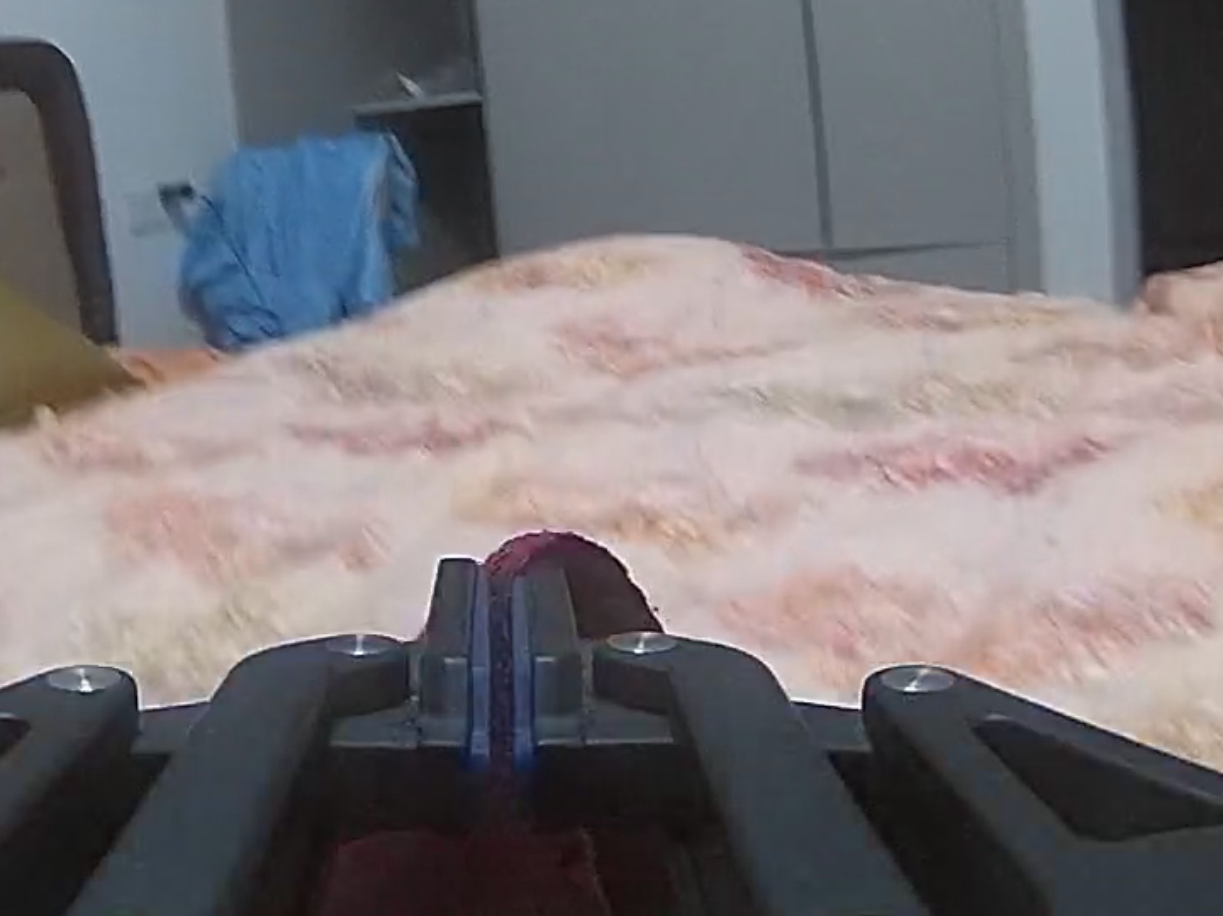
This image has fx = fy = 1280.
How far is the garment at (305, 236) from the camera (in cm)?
294.3
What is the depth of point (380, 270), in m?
2.766
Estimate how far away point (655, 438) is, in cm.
109.6
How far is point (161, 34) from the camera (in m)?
2.810
